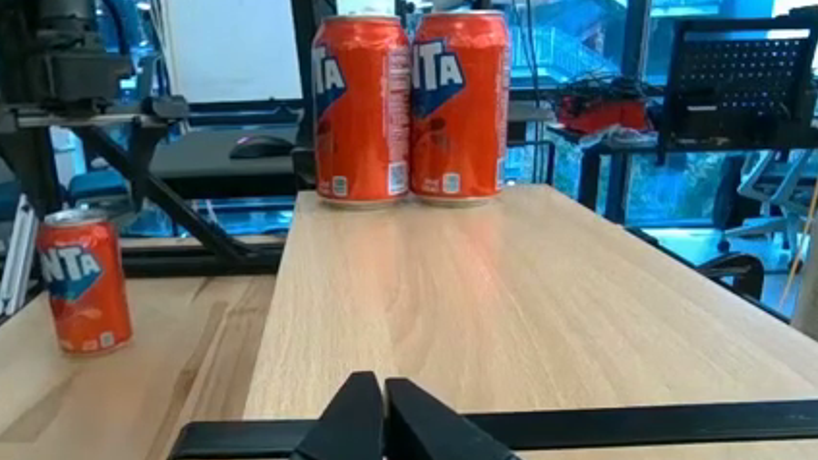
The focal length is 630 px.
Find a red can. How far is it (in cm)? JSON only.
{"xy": [358, 58], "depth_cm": 39.0}
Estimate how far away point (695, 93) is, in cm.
187.5
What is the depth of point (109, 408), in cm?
47.7
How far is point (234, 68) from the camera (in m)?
3.254
